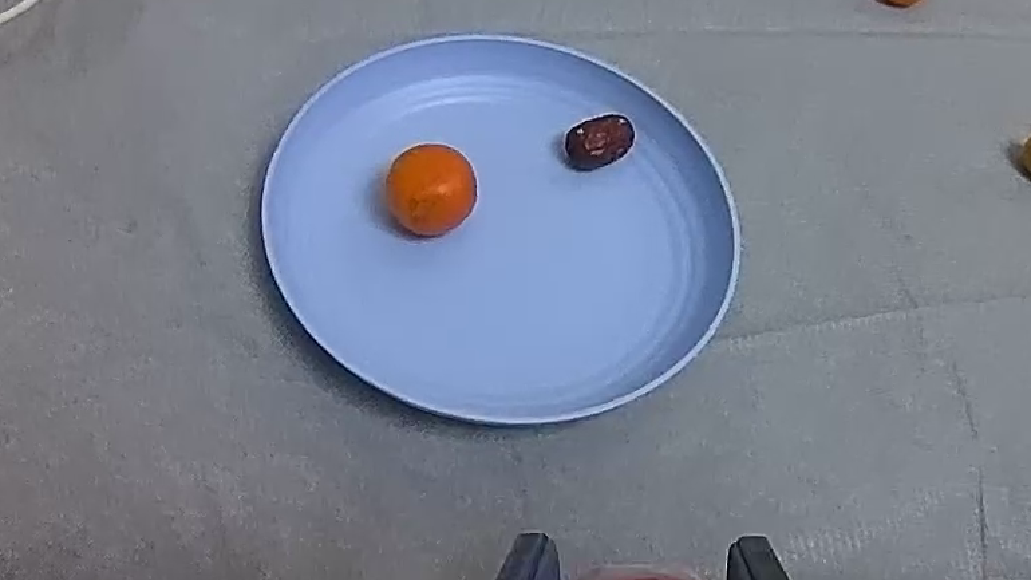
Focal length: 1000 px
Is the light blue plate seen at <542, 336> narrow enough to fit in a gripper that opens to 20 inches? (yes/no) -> yes
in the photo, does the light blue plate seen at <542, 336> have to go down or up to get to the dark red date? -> up
